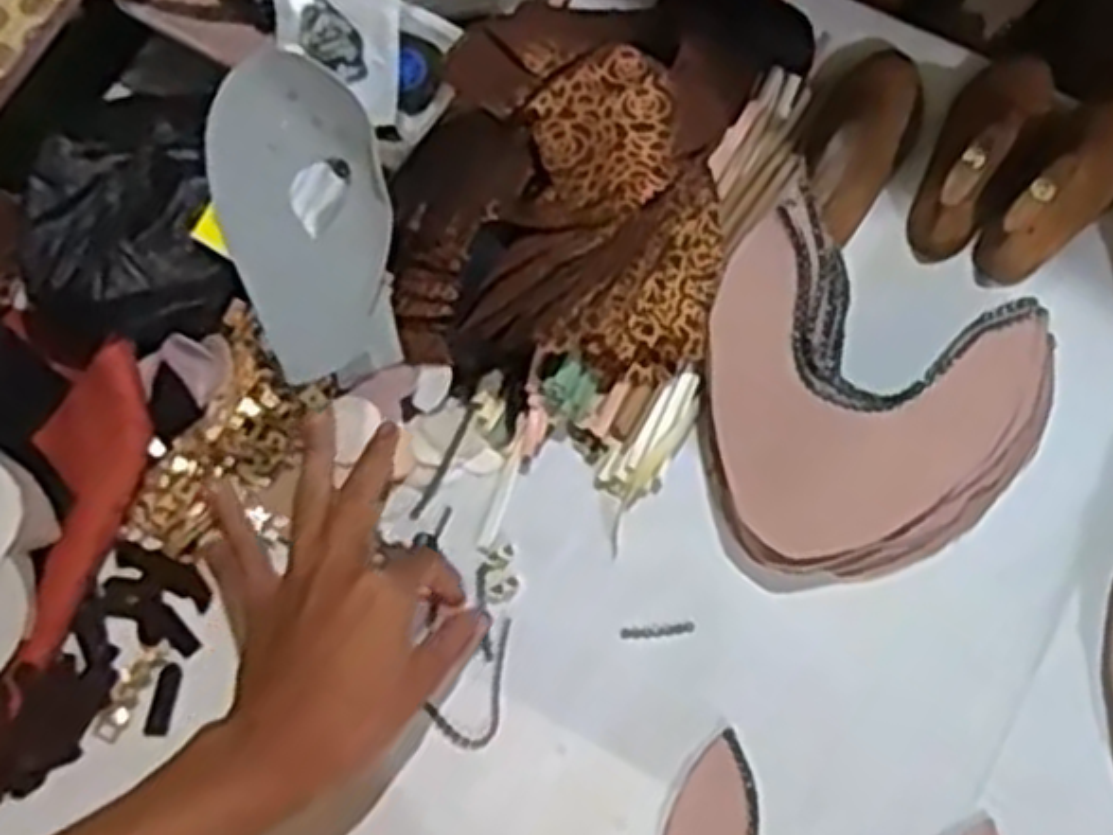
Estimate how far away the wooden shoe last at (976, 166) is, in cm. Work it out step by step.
Opposite edges: (1037, 58), (915, 256)
Real size ≈ 13.3 cm
Size in the image = √((1037 - 915)² + (256 - 58)²) = 233 px
Focal length ≈ 1280 px
Depth = focal length × real size / size in the image = 1280 × 13.3 / 233 = 73.1 cm
